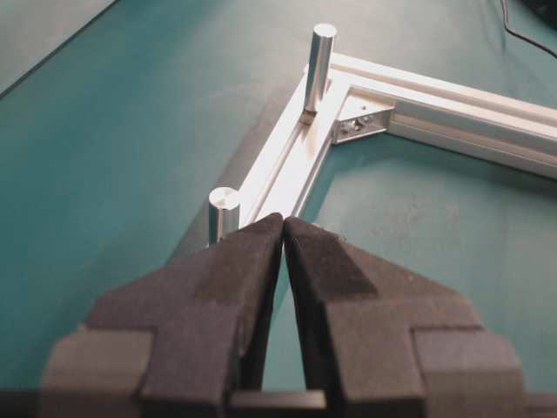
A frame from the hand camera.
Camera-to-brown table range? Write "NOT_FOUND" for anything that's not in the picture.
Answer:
NOT_FOUND
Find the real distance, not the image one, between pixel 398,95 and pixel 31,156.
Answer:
Estimated: 0.241m.
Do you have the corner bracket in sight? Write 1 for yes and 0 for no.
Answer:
1
